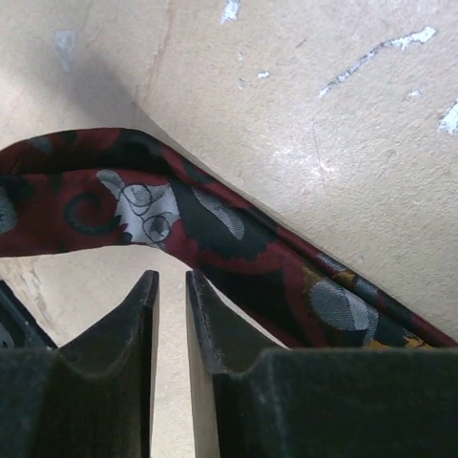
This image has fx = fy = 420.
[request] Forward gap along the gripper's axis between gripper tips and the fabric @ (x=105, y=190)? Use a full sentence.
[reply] In the gripper's forward direction, the gap from the tips to the fabric measures 2.4cm.
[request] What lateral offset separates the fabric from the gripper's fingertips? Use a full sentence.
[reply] With respect to the gripper tips, the lateral displacement of the fabric is 2.4cm to the left.
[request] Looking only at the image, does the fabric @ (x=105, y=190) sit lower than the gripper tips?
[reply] No.
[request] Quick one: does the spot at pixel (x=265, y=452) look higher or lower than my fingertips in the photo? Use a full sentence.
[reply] The spot at pixel (x=265, y=452) is lower in the photo.
